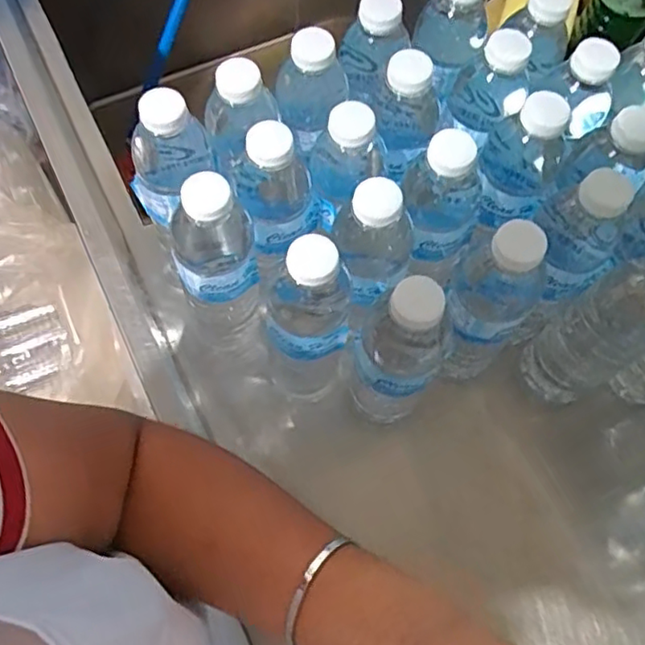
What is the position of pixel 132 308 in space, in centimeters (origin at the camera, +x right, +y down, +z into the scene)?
(-17.9, -1.3, 57.3)

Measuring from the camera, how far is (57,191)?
3.758 ft

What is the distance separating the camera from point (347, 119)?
414 mm

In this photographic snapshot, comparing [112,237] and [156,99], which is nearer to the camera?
[156,99]

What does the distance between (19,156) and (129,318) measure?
0.676m

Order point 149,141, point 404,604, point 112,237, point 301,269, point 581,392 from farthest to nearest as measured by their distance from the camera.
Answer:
point 112,237 > point 581,392 > point 149,141 > point 301,269 > point 404,604

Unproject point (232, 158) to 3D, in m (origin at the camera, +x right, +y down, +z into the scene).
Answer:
(-0.070, -0.127, 0.470)

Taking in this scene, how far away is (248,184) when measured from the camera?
1.509 feet

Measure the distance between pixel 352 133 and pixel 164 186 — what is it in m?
0.146

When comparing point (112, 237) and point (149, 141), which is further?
point (112, 237)

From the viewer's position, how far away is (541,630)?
48.2 cm

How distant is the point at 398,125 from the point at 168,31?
714mm

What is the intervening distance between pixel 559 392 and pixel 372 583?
0.305 m

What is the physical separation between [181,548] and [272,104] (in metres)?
0.319

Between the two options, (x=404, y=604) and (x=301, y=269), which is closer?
(x=404, y=604)

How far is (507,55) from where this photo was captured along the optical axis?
441mm

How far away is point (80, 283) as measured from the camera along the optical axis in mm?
906

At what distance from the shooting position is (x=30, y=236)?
3.255 ft

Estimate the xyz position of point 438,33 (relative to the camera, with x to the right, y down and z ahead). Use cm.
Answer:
(9.5, -23.7, 50.1)

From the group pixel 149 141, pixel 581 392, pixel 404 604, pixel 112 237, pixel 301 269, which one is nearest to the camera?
pixel 404 604

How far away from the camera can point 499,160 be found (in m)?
0.451

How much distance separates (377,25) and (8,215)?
73.5 centimetres

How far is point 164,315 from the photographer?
60.7 centimetres
